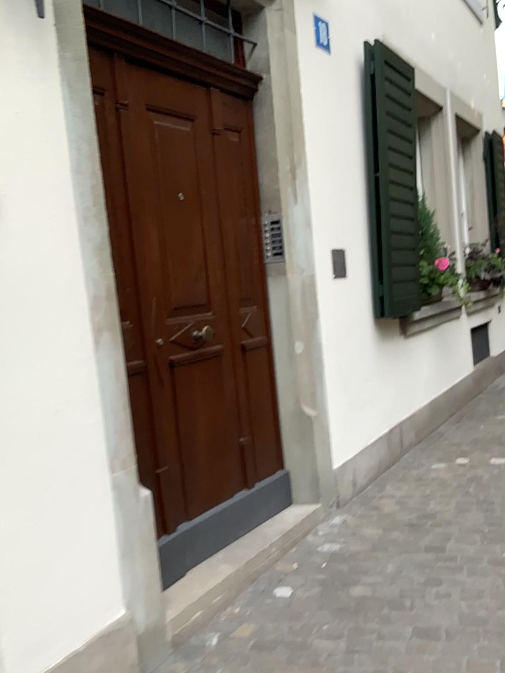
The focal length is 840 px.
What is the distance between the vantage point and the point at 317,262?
4.04 m

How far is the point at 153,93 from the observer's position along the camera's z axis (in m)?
3.14

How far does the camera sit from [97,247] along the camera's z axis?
251 centimetres

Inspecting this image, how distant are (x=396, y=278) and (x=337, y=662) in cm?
276

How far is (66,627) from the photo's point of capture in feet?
7.43

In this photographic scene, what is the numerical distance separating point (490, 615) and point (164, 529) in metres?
1.14

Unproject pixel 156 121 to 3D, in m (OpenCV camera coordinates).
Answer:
(-0.35, -0.80, 3.16)

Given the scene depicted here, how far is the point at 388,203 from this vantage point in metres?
4.86

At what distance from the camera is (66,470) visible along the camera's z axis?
91.0 inches

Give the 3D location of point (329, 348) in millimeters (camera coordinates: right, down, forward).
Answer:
(374, 61, 4070)

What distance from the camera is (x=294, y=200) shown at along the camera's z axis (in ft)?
12.8

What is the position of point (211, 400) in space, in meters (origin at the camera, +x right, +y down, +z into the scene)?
(-0.17, 0.26, 3.43)

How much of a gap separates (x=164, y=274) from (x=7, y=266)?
3.46ft

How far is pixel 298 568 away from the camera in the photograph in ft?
10.7

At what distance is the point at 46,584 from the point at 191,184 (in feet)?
5.76

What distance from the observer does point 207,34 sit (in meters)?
3.55

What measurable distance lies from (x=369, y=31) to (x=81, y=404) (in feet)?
10.8

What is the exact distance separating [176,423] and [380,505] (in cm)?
132
